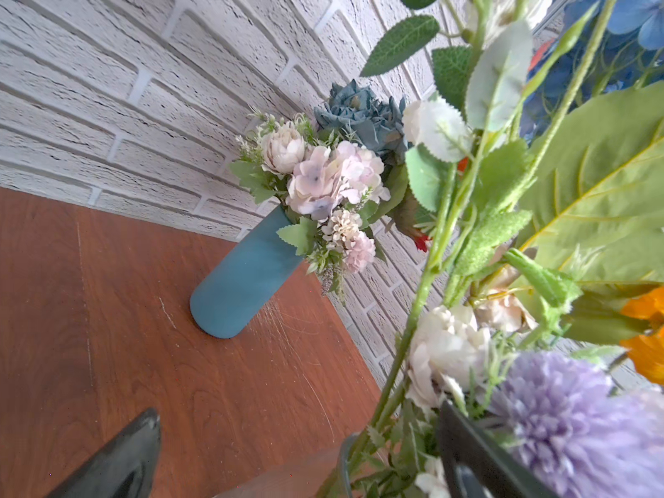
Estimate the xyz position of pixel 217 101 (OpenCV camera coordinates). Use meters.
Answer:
(-0.185, -0.218, 0.434)

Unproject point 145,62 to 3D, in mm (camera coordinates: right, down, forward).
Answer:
(-245, -228, 347)

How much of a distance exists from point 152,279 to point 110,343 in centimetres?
11.9

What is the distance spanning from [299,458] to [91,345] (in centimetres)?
31.4

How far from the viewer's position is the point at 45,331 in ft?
0.851

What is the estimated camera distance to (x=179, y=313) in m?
0.400

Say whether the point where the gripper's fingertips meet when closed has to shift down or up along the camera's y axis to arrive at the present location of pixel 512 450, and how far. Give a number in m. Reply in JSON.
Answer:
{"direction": "down", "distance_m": 0.027}

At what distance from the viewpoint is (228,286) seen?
383 mm

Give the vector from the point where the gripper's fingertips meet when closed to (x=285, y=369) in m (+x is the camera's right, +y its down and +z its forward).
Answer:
(-0.075, 0.152, 0.406)

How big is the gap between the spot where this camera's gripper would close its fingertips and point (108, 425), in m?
0.292

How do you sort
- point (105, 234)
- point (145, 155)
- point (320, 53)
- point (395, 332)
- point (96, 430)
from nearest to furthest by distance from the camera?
point (96, 430) → point (105, 234) → point (145, 155) → point (320, 53) → point (395, 332)

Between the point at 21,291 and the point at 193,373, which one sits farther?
the point at 193,373

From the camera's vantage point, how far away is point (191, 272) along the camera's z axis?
0.471 meters

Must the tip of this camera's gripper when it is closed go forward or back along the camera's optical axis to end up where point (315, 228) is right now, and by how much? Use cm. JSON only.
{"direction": "forward", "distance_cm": 20.9}

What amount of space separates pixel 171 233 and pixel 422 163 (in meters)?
0.494

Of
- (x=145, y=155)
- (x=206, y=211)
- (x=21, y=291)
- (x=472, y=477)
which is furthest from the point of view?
(x=206, y=211)

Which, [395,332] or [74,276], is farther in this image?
[395,332]

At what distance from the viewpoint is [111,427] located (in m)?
0.253

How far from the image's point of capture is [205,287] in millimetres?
403

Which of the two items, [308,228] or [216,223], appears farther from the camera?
[216,223]

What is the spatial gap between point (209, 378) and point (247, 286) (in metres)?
0.133

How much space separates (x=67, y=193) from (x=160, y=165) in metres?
0.141

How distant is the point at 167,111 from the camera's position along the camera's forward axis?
15.79 inches

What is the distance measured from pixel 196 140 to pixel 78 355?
0.340m

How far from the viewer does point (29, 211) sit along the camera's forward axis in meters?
0.322

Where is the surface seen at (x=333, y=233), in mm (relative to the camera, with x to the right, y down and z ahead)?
(-1, -14, 286)

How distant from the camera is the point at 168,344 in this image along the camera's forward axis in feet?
1.164
